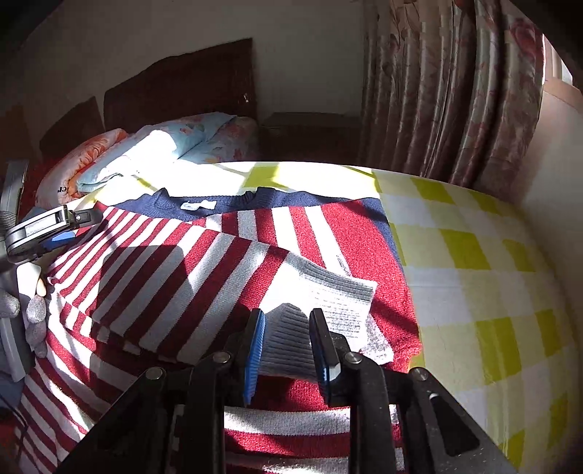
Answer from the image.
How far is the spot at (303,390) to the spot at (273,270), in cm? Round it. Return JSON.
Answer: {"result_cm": 8}
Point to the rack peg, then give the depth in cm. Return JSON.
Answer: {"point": null, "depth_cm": null}
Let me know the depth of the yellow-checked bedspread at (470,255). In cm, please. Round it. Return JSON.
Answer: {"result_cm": 18}
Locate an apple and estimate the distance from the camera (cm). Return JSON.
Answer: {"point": null, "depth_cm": null}
